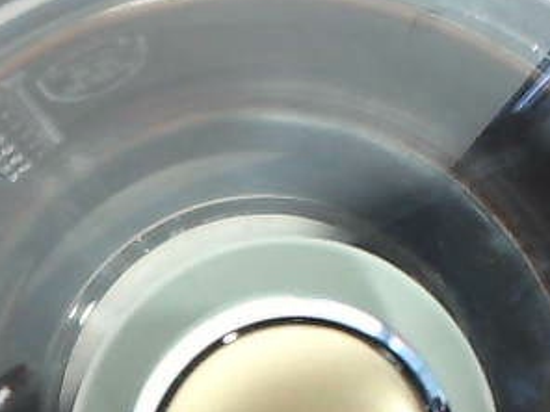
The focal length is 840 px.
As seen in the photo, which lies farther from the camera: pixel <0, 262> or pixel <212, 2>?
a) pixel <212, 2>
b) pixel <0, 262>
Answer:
b
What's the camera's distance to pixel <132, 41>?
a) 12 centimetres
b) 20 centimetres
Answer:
b
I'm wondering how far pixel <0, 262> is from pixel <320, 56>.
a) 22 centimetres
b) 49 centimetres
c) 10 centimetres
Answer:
c
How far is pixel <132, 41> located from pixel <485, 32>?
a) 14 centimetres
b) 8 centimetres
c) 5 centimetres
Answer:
b
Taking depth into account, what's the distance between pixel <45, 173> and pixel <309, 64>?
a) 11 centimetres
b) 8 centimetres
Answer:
b
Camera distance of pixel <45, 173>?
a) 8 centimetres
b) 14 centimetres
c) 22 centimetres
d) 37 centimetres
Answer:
c
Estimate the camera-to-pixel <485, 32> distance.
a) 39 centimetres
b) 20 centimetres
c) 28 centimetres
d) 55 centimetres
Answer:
b
